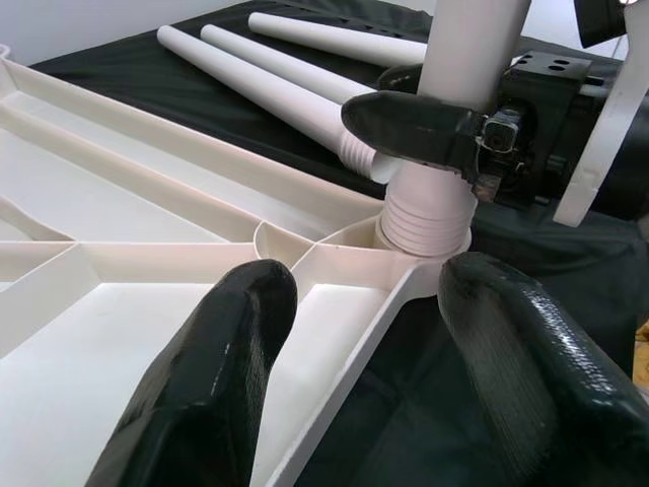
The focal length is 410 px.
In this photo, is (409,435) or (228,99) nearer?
(409,435)

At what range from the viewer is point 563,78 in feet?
0.435

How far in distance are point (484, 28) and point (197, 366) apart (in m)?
0.142

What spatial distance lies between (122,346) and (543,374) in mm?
183

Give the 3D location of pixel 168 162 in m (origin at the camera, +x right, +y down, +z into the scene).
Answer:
(-0.118, -0.061, 0.298)

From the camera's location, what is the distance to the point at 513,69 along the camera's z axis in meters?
0.142

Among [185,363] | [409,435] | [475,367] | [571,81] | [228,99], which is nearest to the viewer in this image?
[185,363]

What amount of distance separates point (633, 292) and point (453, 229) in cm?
11.5

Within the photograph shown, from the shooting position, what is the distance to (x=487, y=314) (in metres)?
0.077

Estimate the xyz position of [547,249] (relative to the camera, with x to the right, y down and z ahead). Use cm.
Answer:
(13.0, 0.2, 24.2)

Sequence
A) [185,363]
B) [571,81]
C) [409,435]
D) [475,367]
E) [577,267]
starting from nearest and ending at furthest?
1. [185,363]
2. [475,367]
3. [571,81]
4. [409,435]
5. [577,267]

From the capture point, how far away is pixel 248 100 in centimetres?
37.3

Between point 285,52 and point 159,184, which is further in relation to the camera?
point 285,52

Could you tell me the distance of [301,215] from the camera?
0.849 feet

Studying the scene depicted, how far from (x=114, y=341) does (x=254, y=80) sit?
9.81 inches

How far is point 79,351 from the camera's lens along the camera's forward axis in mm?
187

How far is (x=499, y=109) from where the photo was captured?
147 millimetres

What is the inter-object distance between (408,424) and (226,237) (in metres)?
0.140

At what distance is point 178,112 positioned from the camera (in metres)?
0.356

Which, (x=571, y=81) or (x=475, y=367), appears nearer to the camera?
(x=475, y=367)

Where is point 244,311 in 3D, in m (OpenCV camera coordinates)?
(-0.015, 0.011, 0.070)

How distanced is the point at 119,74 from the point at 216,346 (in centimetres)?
44.1

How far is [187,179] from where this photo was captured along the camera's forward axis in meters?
0.282
